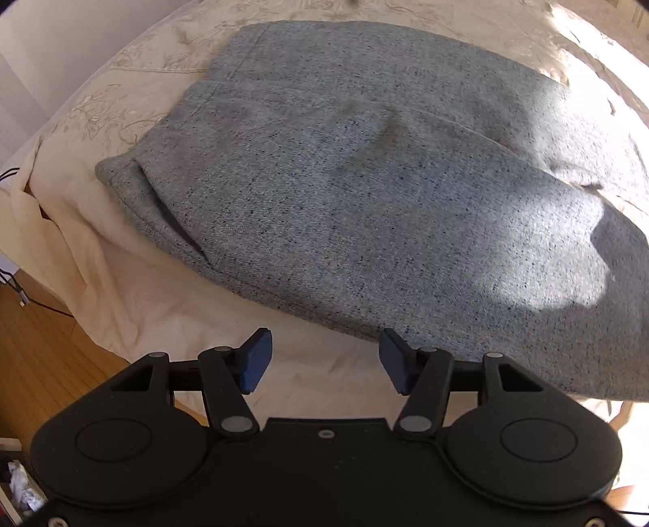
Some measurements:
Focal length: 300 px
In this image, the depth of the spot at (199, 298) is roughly 24 centimeters.
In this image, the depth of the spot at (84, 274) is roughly 24 centimeters.
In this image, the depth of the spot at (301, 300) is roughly 19 centimeters.
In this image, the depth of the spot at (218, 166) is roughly 22 centimeters.
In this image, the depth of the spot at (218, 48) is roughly 36 centimeters.
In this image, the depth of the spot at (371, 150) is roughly 23 centimeters.
